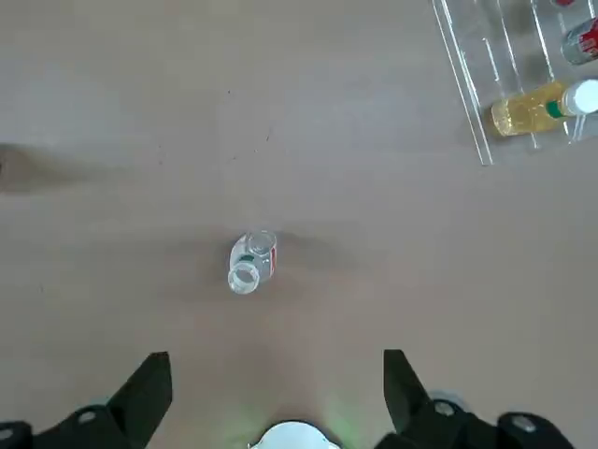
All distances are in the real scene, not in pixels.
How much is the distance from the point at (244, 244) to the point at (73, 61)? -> around 44 centimeters
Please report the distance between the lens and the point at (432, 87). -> around 61 centimeters
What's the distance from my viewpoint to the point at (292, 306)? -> around 69 centimeters
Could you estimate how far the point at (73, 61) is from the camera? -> around 62 centimeters
